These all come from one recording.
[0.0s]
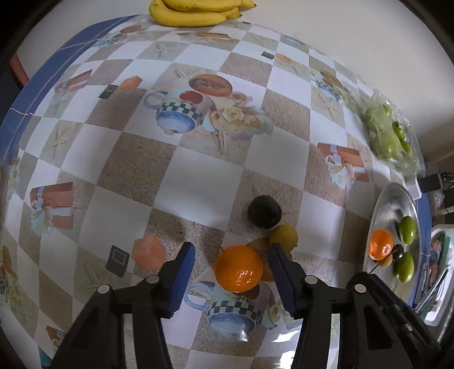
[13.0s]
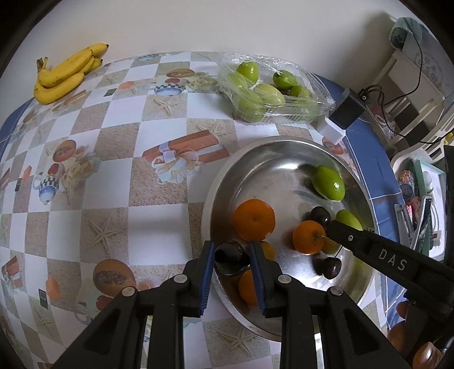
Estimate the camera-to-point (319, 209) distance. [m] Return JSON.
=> {"value_m": 0.186}
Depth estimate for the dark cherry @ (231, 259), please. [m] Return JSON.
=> {"value_m": 0.121}
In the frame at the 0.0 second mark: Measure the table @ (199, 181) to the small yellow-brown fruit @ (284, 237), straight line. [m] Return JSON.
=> {"value_m": 0.087}
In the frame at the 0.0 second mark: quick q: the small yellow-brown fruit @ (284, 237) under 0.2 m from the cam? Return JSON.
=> {"value": true}
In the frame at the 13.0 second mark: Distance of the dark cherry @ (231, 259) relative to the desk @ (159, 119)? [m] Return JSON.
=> {"value_m": 0.204}
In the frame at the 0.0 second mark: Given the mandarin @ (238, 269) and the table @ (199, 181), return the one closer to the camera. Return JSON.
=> {"value": "mandarin"}
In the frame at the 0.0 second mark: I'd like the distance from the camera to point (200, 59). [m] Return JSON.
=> {"value_m": 0.183}
